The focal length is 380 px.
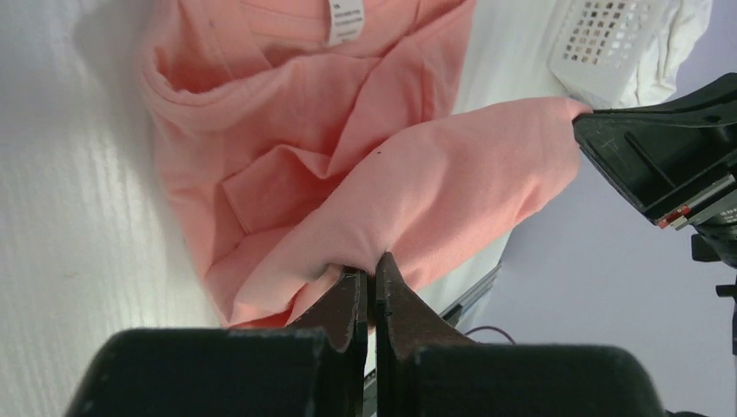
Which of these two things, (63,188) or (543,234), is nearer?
(63,188)

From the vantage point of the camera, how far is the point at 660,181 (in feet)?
0.821

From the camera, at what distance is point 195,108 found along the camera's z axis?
0.161 meters

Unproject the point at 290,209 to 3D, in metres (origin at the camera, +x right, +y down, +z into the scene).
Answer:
(-0.049, -0.001, 0.219)

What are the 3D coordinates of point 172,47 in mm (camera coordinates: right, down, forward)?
(-82, -67, 151)

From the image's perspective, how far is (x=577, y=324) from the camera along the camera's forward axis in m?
0.811

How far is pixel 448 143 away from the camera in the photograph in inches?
6.53

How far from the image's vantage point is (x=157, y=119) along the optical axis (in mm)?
156

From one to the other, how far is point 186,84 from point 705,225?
34.3cm

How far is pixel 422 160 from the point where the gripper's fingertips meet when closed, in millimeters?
44

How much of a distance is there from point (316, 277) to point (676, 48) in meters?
0.707

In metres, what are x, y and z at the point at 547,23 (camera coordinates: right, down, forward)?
(0.208, -0.227, 0.448)

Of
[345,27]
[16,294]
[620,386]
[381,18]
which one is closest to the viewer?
[620,386]

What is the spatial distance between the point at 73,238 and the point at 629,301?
874mm

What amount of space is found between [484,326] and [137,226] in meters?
0.929

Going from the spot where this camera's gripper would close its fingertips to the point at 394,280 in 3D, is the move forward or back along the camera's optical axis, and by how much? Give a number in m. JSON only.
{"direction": "back", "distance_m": 0.044}

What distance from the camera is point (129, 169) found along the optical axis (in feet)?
0.523

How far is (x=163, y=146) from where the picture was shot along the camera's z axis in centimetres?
16.4

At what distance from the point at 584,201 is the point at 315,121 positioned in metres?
0.699

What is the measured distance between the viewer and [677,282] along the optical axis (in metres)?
0.678

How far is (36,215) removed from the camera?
5.56 inches

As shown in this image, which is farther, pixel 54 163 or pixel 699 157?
pixel 699 157

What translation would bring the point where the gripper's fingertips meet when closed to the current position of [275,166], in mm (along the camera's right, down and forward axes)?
(-53, -42, 55)

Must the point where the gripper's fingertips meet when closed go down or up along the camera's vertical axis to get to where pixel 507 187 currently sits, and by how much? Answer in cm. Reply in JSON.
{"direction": "up", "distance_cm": 2.9}

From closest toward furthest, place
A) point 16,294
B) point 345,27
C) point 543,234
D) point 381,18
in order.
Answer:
1. point 16,294
2. point 345,27
3. point 381,18
4. point 543,234

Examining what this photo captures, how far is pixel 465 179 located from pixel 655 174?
173mm

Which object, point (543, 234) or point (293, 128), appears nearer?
point (293, 128)
